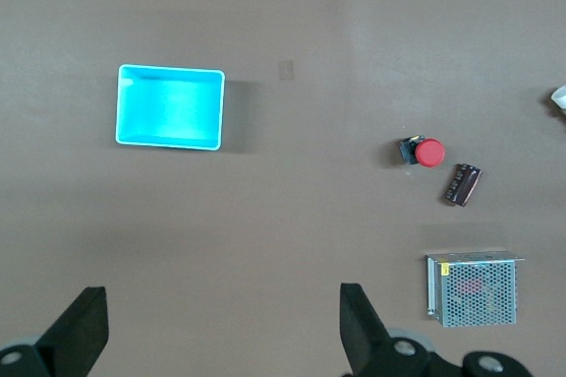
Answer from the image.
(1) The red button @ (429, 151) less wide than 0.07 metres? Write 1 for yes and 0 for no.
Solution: 1
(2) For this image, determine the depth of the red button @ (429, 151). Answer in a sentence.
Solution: The depth of the red button @ (429, 151) is 0.530 metres.
